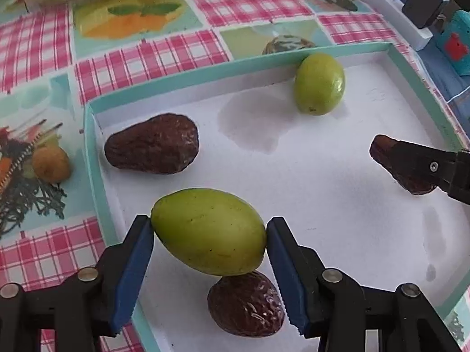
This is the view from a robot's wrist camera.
**Question:** If you pan a magnifier downward starting at the photo's top edge, which of the dark brown fruit seen at [162, 143] or the green fruit seen at [213, 230] does it pass over first?
**Answer:** the dark brown fruit

**Question:** If the two objects were slid sideways until they lined up along the camera's line of sight, which would be blocked from view, the green fruit seen at [213, 230] or the dark brown fruit seen at [162, 143]?
**Answer:** the dark brown fruit

**Question:** The dark brown fruit seen at [162, 143] would end up on which side, left or right, if the picture were turned through 180°?
**Answer:** right

**Question:** If the items were numbered upward starting from the bottom of the picture, which of the dark brown fruit seen at [162, 143] or the green fruit seen at [213, 230] gets the larger number?
**Answer:** the dark brown fruit

**Question:** To lose sight of the tray seen at [308, 169] as quickly as possible by panning, which way should the camera go, right or left?
**Answer:** left

